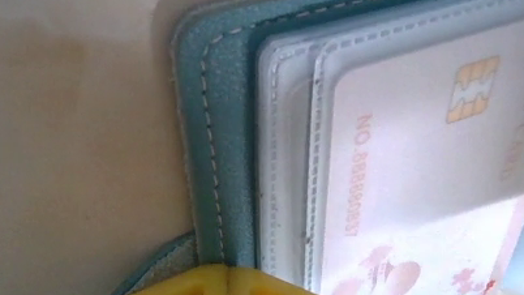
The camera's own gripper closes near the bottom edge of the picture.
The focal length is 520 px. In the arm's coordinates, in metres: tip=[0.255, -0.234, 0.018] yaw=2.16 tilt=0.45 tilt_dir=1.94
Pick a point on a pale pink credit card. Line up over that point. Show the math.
Pale pink credit card: at (445, 129)
Spot straight below the gripper: (215, 270)
Offset right in the picture ≈ 0.035 m
Offset up in the picture ≈ 0.031 m
Picture right, in the arm's axes = (cos(yaw), sin(yaw)) = (cos(2.16), sin(2.16)) = (-0.556, 0.831)
Picture up, in the arm's axes = (-sin(yaw), cos(yaw)) = (-0.831, -0.556)
Move = offset right * picture right + offset up * picture up = 0.035 * (-0.556, 0.831) + 0.031 * (-0.831, -0.556) = (-0.045, 0.012) m
Goal = tip + move = (0.255, -0.234) + (-0.045, 0.012) = (0.210, -0.222) m
Length of the move = sqrt((-0.045)^2 + 0.012^2) = 0.047 m
Lined up already (within 0.02 m)? 0.047 >= 0.02, so no
